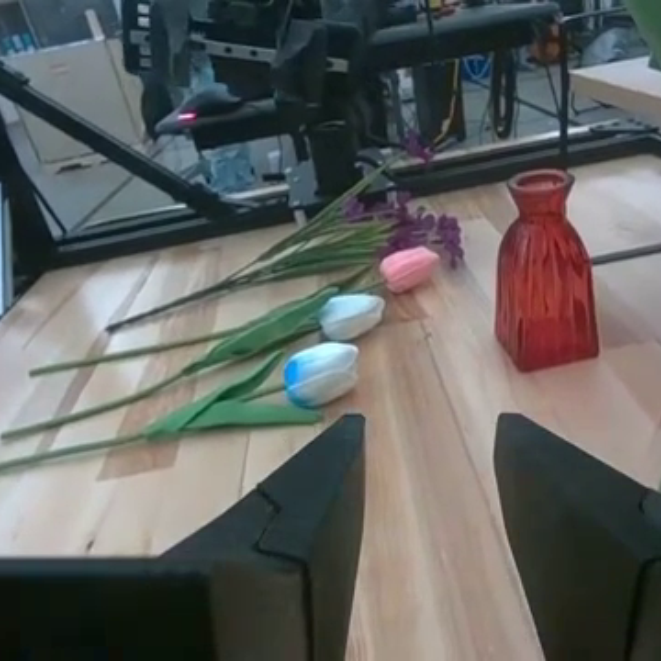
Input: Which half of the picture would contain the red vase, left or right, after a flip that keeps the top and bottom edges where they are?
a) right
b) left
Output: b
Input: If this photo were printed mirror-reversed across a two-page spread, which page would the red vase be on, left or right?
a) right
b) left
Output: b
